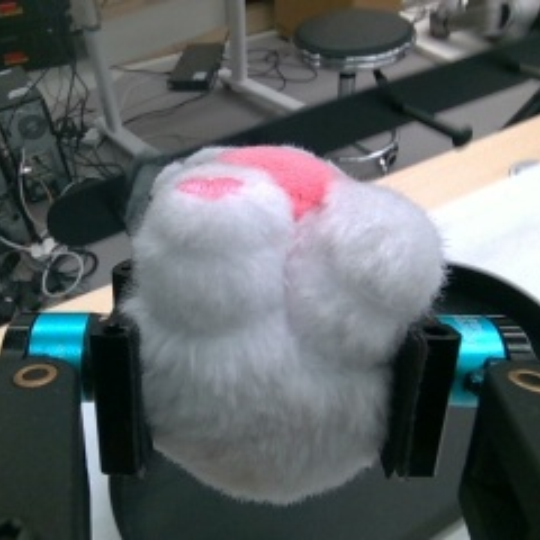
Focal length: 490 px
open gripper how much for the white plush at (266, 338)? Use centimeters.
Something like 4.5cm.
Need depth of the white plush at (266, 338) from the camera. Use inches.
Its depth is about 2.9in.
